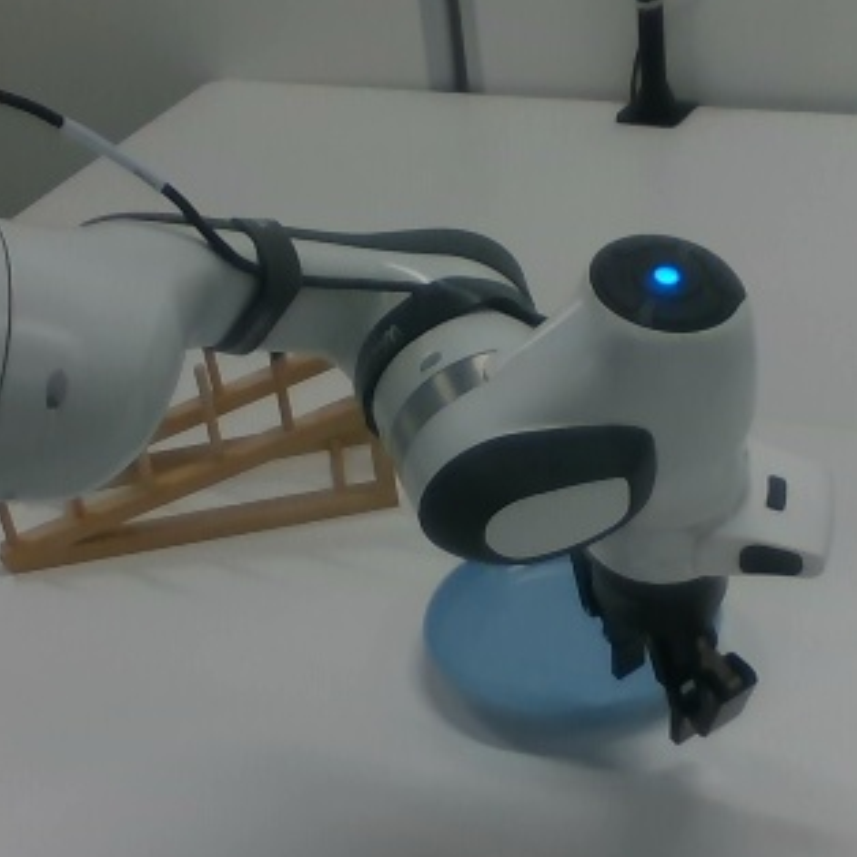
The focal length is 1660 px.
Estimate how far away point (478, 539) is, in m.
0.75
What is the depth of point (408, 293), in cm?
79.0
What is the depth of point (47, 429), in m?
0.61
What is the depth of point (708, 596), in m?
0.88
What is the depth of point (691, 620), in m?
0.88
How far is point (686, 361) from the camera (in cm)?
72.5
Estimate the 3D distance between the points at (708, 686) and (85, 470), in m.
0.41
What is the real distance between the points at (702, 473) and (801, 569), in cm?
8.7
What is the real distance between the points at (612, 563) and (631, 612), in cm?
4.6
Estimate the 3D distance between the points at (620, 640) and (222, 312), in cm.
36.3
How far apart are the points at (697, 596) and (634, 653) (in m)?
0.15
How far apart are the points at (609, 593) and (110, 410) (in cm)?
35.3
